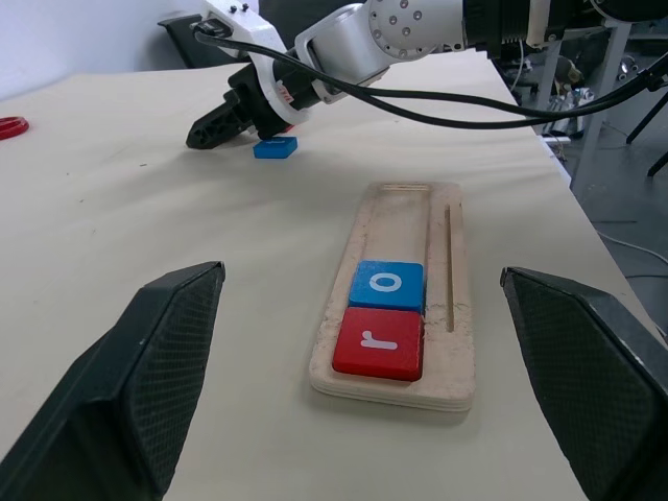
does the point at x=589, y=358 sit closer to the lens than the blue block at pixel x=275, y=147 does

Yes.

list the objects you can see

Dark gripper fingers, a wooden tray, a red block and a blue block in it, another blue block, a second robot arm with black cables, a red object at the left edge, and a pale table.

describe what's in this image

A wrist camera view of a pale tabletop with a wooden tray holding a blue block and a red block, while another robot arm reaches toward a smaller-looking blue block farther back.

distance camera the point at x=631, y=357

0.060 m.

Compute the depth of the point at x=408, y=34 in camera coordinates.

0.263 m.

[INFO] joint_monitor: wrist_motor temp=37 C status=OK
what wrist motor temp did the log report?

The log reports a wrist motor temperature of 37 C.

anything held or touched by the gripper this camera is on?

Nothing, its fingers are open and empty

